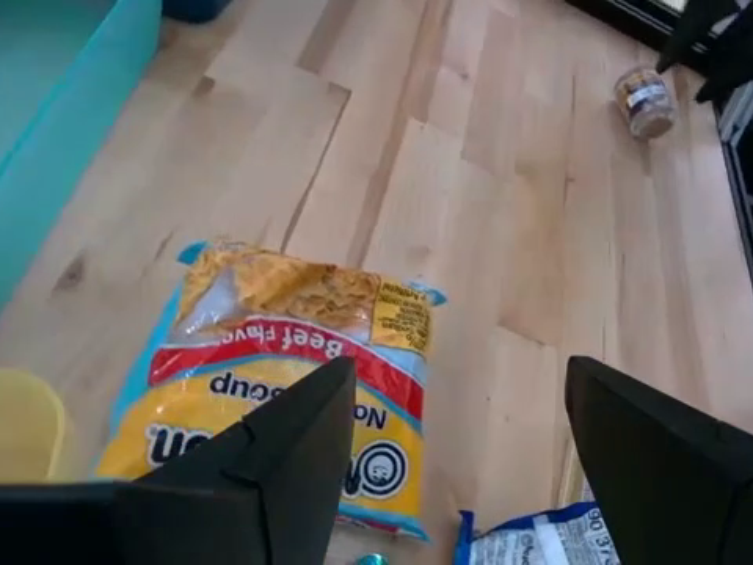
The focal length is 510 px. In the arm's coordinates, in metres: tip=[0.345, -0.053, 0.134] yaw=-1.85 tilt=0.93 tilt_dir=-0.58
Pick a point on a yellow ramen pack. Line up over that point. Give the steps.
Yellow ramen pack: pixel (269, 313)
Spot straight below the gripper: (321, 483)
Error right in the image ≈ -0.037 m
Error up in the image ≈ 0.055 m
Image right, in the arm's axes = (cos(yaw), sin(yaw)) = (cos(-1.85), sin(-1.85)) = (-0.276, -0.961)
Image up, in the arm's axes = (-sin(yaw), cos(yaw)) = (0.961, -0.276)
Move = error right * image right + error up * image up = -0.037 * (-0.276, -0.961) + 0.055 * (0.961, -0.276) = (0.063, 0.020) m
Goal = tip + move = (0.345, -0.053) + (0.063, 0.020) = (0.408, -0.033) m
Distance to move = sqrt(0.063^2 + 0.020^2) = 0.066 m
Lined up already (within 0.02 m)? 0.066 >= 0.02, so no
